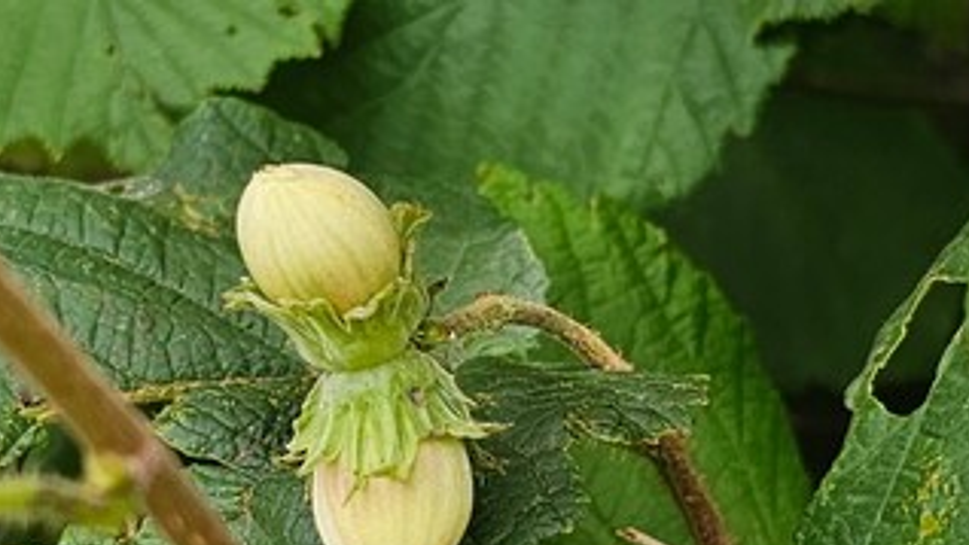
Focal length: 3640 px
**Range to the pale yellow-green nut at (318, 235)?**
about 0.353 meters

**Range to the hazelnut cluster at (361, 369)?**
about 0.363 meters

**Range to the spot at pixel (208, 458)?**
about 0.388 meters

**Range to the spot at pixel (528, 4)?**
about 0.515 meters

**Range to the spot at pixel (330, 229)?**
about 0.353 meters

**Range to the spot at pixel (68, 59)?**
about 0.488 meters

